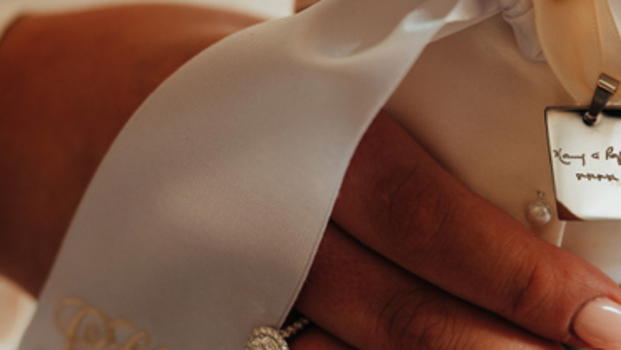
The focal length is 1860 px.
**Question:** What is the distance between the camera and the rectangular photo charm? Reply in plain English.
**Answer:** Roughly 36.4cm.

**Question:** How distant is the rectangular photo charm at (596, 164) from the ribbon tail at (187, 287)? Reply in plain English.
**Answer:** About 9.6cm apart.

